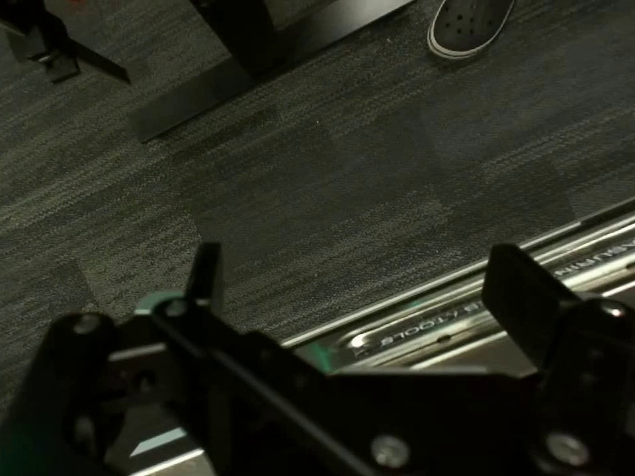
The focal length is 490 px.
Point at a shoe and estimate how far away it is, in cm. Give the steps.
Position in the image: (467, 27)
Edges: (427, 30), (501, 30)
Size in the image = 501 − 427 = 74 px
True size ≈ 13.2 cm
Distance from the camera = focal length × true size ÷ size in the image = 490 × 13.2 ÷ 74 = 87.4 cm
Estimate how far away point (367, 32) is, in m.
0.960
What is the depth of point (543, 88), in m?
0.919
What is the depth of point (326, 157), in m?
0.997
